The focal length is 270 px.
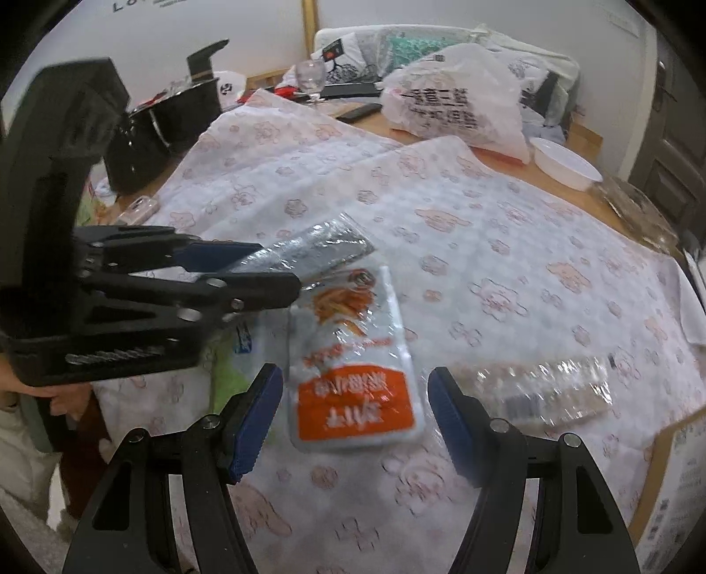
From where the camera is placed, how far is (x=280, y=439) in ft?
0.408

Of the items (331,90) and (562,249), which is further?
(331,90)

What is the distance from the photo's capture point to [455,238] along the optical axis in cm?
21.3

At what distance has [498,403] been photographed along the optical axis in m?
0.123

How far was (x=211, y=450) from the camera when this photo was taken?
63mm

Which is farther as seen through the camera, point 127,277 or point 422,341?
point 422,341

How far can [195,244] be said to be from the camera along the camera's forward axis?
0.134m

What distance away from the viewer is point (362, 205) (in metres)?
0.245

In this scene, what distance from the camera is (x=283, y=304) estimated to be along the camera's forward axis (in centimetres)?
13.0

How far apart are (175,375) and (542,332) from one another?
0.812 ft

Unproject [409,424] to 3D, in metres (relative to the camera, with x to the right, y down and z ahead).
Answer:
(0.029, 0.061, 0.124)

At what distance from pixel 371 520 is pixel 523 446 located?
3.24 inches

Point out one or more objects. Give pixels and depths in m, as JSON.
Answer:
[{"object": "orange pouch", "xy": [353, 353], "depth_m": 0.147}]

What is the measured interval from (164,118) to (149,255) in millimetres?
435

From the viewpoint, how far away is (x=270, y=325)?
0.519ft

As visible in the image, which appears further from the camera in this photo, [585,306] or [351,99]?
[351,99]

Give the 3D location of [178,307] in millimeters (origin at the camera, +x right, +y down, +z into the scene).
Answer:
(-59, 2, 79)

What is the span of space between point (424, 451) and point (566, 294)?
17.1cm
